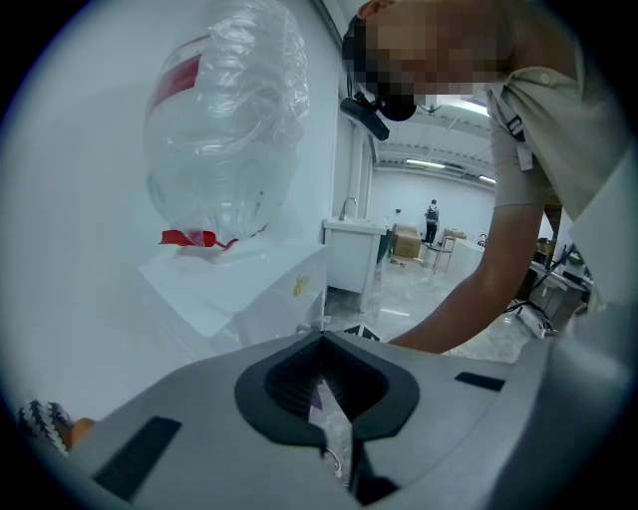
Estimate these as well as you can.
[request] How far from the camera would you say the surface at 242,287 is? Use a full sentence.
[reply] From the viewpoint of this photo, the surface at 242,287 is 5.7 inches away.
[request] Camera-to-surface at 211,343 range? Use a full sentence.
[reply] The distance between the lens and the surface at 211,343 is 3.6 inches.
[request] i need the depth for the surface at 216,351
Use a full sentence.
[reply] Along the camera's viewing axis, the surface at 216,351 is 3.8 inches out.
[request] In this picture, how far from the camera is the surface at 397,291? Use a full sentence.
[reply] From where the picture was taken, the surface at 397,291 is about 73.1 inches away.
